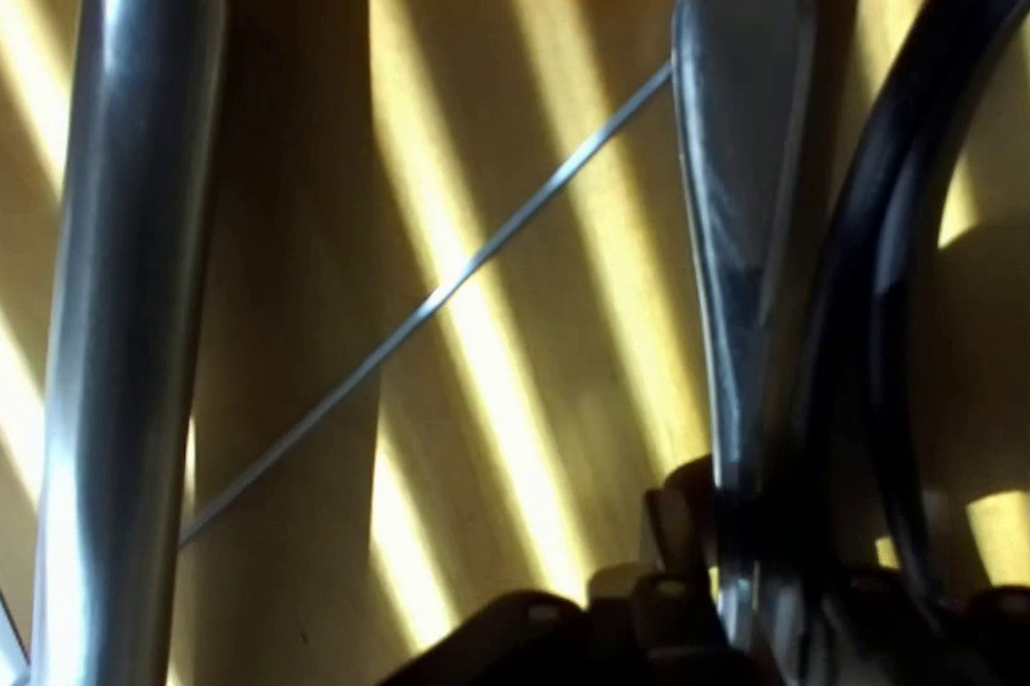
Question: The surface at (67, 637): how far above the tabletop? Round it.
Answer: 3 centimeters.

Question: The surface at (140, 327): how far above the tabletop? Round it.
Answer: 2 centimeters.

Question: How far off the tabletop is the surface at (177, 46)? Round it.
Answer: 2 centimeters.

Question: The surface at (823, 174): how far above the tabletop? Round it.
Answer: 0 centimeters.

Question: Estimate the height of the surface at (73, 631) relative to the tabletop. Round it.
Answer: 3 centimeters.

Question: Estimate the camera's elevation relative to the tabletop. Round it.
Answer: 16 centimeters.

